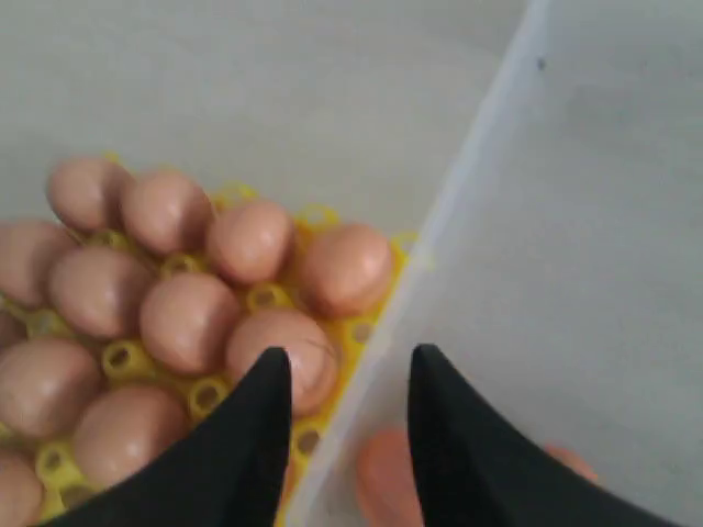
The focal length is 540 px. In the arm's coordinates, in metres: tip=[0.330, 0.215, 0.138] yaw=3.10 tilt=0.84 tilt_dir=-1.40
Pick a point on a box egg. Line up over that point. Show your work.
Box egg: pixel (385, 483)
Where the gripper would land: (401, 439)
Gap right in the picture ≈ -0.006 m
Gap up in the picture ≈ -0.015 m
Picture right, in the arm's axes = (cos(yaw), sin(yaw)) = (cos(3.10), sin(3.10)) = (-0.999, 0.042)
Picture up, in the arm's axes = (-sin(yaw), cos(yaw)) = (-0.042, -0.999)
Move = gap right × picture right + gap up × picture up = -0.006 × (-0.999, 0.042) + (-0.015) × (-0.042, -0.999) = (0.007, 0.015) m
New position = tip + move = (0.330, 0.215) + (0.007, 0.015) = (0.337, 0.230) m
Length of the move = √(0.007² + 0.015²) = 0.017 m
Already lined up (within 0.02 m)? 0.017 < 0.02, so yes
